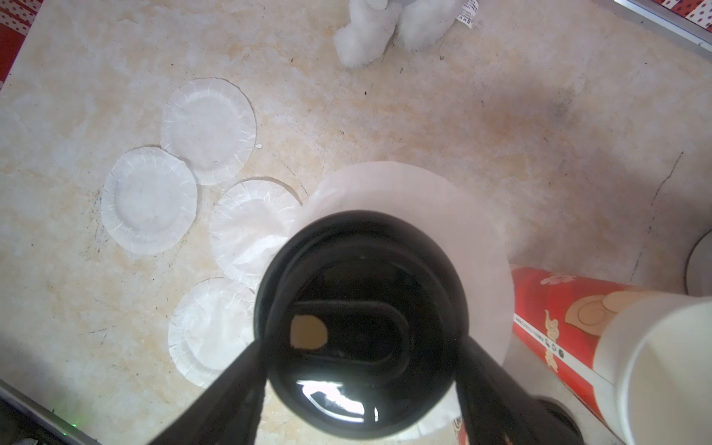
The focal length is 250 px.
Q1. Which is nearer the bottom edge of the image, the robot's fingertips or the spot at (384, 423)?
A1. the spot at (384, 423)

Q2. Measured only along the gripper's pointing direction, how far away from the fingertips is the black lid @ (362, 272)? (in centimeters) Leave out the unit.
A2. 1.2

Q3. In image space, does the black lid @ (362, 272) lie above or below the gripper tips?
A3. above

